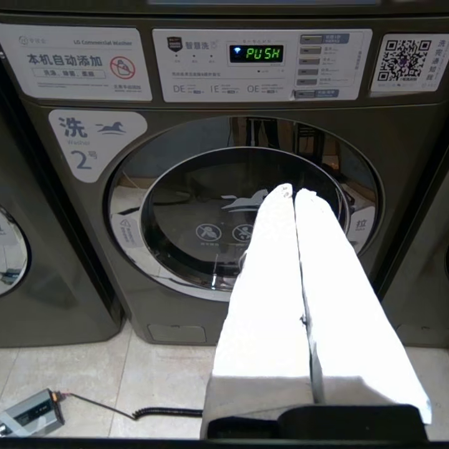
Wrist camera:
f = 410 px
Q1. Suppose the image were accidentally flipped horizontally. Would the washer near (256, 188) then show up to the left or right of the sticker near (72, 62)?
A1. left

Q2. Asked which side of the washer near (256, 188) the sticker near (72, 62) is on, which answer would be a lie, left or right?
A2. right

